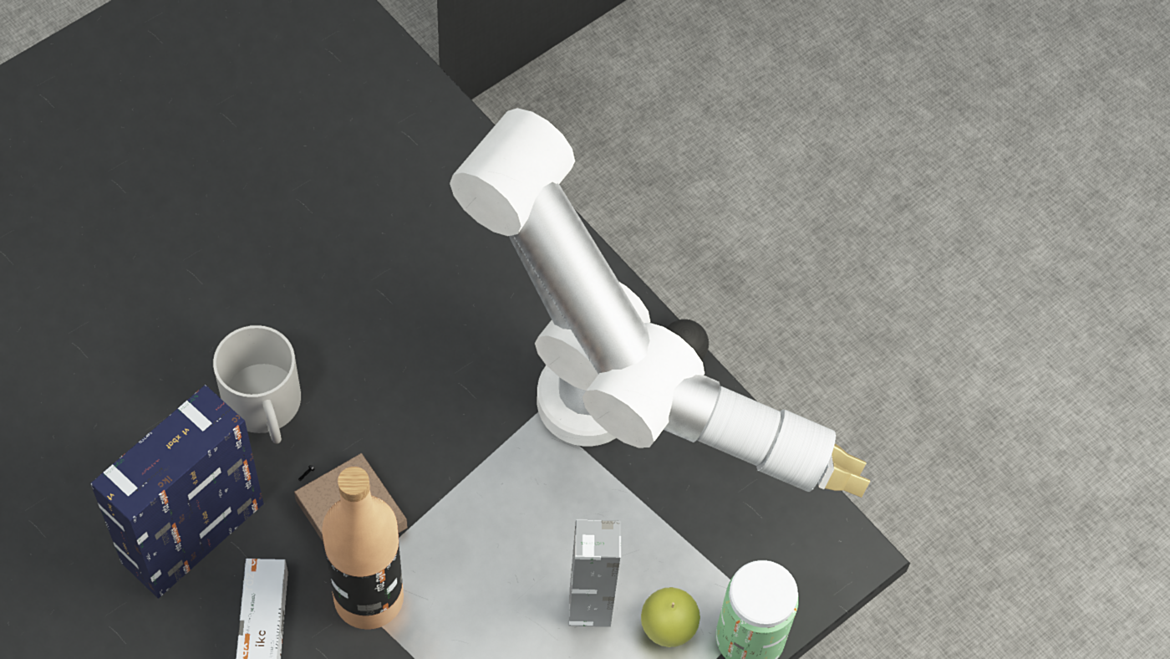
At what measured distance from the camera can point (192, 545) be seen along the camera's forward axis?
229.3 cm

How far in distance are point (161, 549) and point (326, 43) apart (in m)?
0.747

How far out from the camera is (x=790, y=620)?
220.6 centimetres

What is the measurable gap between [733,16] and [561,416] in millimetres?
1359

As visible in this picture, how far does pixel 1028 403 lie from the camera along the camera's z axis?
3244 mm

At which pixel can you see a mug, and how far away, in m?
[258,378], 2.444 m

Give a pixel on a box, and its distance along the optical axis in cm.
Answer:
[180,491], 217.8 cm

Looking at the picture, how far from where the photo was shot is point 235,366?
2.432 m

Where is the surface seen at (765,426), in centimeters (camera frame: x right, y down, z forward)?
(18.2, 9.8, 214.9)

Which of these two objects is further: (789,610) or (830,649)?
(830,649)

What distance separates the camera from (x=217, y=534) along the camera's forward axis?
232.8 centimetres

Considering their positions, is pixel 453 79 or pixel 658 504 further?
pixel 453 79

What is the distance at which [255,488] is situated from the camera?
2.326 metres

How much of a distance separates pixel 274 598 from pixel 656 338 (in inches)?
20.02

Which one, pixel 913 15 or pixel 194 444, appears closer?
pixel 194 444

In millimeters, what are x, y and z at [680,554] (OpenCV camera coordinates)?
(106, 250, 2363)

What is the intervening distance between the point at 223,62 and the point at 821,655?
118.2 cm

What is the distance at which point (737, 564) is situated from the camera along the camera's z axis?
236.2 cm

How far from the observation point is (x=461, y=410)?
8.004 feet
